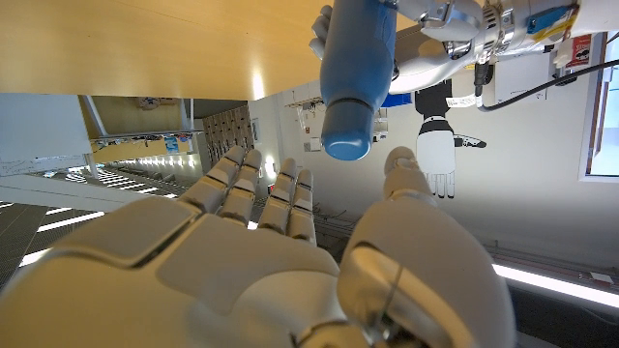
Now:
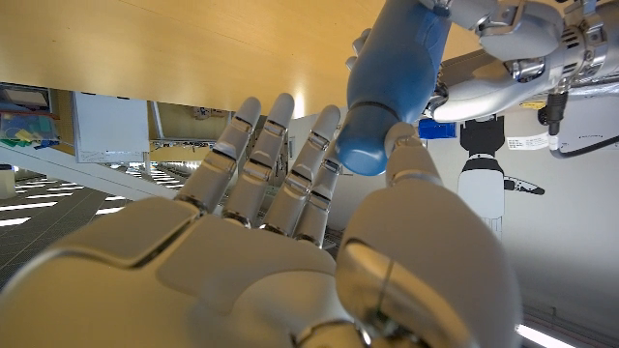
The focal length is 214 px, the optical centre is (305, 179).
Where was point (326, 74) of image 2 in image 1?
[283, 51]
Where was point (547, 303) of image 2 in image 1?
[490, 237]
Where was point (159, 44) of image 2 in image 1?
[83, 29]
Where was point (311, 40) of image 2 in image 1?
[264, 15]
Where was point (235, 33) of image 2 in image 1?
[177, 11]
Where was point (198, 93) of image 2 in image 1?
[141, 81]
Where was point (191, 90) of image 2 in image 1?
[133, 79]
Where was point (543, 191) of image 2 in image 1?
[485, 144]
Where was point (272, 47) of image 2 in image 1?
[222, 26]
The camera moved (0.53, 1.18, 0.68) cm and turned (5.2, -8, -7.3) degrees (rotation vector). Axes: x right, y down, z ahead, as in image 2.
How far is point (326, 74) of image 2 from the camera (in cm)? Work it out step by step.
Same point in image 1: (283, 51)
Lens distortion: small, but non-square pixels can throw off triangulation
Depth by eye ~ 114.0 cm
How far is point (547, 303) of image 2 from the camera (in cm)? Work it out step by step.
Same point in image 1: (490, 237)
Lens distortion: small, but non-square pixels can throw off triangulation
Depth by eye ~ 341.9 cm
